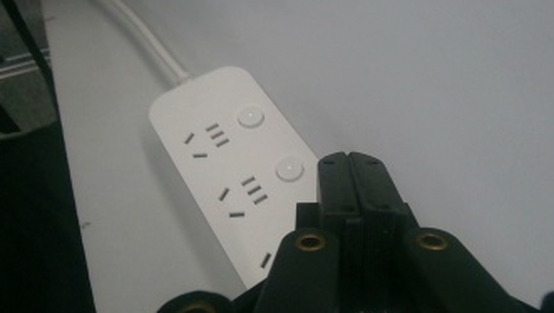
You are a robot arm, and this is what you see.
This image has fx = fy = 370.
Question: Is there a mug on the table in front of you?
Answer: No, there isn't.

Question: Compute the norm of the vector from the point at (268, 166) to the power strip at (230, 151). A rough figure will do.
Answer: 1 inch

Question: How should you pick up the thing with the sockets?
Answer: Grip it gently by the sides of its casing, keeping your fingers out of the socket slots and off the buttons.

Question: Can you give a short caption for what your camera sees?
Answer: Black gripper over a white power strip

